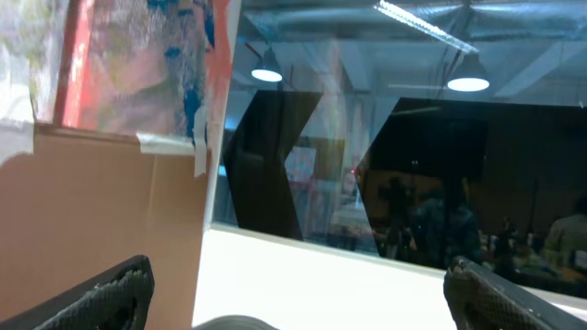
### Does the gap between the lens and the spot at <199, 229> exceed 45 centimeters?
yes

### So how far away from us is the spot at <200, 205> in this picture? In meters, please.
0.856 meters

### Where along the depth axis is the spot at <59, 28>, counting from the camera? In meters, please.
0.468 meters

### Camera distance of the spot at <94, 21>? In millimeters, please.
513 millimeters

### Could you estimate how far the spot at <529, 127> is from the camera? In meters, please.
0.687 meters

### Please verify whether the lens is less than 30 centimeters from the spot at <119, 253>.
no

